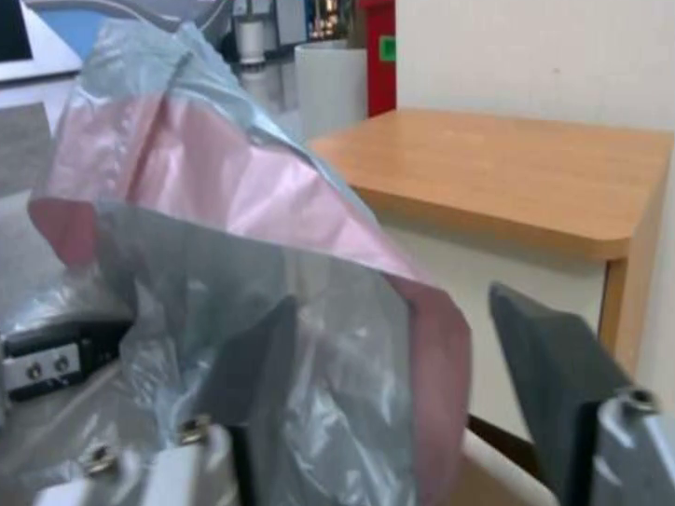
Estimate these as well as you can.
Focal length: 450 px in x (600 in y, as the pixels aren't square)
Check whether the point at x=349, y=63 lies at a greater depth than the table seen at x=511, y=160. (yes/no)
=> Yes
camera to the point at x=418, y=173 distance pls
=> ~0.488 m
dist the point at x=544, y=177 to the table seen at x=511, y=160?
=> ~0.060 m
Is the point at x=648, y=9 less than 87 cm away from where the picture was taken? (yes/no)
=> Yes
